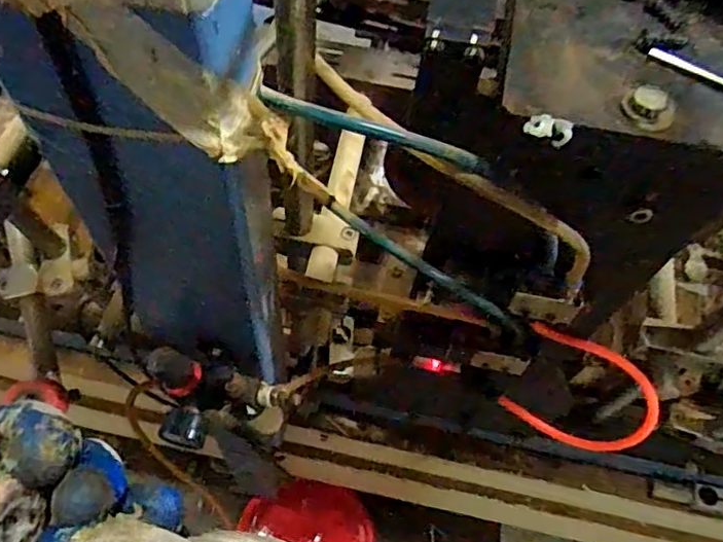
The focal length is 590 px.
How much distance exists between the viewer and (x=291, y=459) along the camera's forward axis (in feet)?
3.123

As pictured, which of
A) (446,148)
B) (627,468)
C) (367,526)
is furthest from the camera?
(367,526)

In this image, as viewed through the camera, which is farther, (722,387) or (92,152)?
(722,387)

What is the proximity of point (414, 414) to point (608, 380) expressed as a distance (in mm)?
254

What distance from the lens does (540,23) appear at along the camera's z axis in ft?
1.009

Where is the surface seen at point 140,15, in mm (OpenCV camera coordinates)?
(-90, -102, 240)

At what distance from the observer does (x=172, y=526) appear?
7.08 inches

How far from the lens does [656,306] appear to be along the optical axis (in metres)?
0.599

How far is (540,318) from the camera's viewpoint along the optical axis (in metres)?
0.479

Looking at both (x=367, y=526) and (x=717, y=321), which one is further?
(x=367, y=526)

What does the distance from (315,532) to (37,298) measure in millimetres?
914

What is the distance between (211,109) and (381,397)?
599 mm

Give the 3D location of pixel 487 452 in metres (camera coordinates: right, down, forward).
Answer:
(0.180, 0.262, 0.848)

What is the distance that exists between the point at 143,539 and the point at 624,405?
0.678 meters

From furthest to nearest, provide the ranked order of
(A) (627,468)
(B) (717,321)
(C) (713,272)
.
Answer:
(C) (713,272) → (A) (627,468) → (B) (717,321)

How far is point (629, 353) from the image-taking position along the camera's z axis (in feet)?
1.950

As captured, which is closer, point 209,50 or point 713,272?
point 209,50

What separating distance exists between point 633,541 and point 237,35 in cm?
132.3

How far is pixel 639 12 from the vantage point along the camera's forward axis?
1.026ft

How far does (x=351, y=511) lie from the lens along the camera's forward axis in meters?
1.280

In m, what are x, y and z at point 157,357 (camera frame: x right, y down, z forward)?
(-0.181, 0.077, 0.508)

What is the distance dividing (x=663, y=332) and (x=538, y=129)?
0.387 meters

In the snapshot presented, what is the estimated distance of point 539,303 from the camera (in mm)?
460
